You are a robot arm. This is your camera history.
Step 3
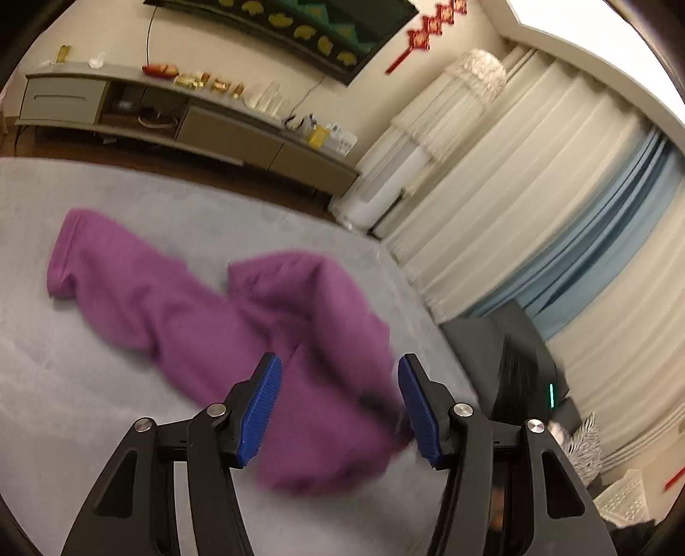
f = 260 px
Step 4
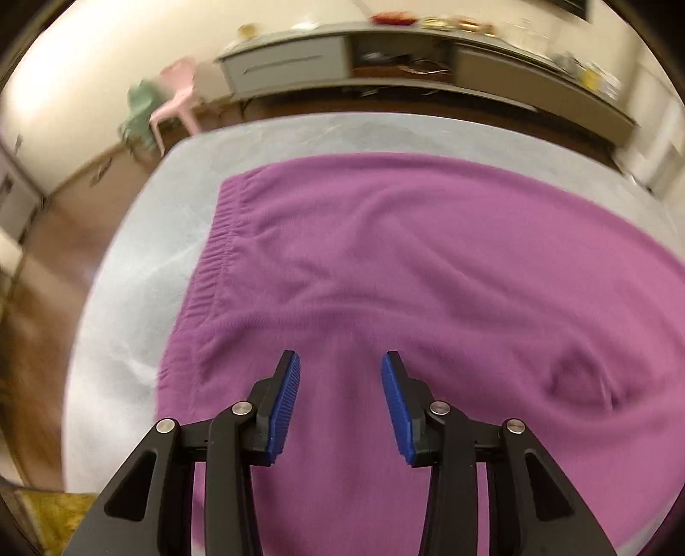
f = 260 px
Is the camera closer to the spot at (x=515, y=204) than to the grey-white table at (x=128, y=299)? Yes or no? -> yes
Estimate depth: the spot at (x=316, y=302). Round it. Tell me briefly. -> Estimated at 15 centimetres.
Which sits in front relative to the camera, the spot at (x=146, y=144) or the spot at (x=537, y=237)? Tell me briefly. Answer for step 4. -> Closer: the spot at (x=537, y=237)
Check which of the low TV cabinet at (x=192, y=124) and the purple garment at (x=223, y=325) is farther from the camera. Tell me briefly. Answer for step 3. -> The farther one is the low TV cabinet.
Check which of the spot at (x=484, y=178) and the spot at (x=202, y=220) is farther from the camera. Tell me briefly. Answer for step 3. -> That's the spot at (x=484, y=178).
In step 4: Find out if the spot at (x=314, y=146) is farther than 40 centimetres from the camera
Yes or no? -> no
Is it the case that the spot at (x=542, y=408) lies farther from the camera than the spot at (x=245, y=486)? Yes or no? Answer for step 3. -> no
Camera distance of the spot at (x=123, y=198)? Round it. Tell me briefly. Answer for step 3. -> 27 centimetres.
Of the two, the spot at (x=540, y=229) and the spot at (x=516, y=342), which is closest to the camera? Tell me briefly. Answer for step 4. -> Looks like the spot at (x=516, y=342).
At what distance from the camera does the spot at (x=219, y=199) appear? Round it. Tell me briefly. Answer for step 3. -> The depth is 41 centimetres.
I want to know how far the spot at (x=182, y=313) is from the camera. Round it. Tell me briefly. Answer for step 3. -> It's about 23 centimetres away.
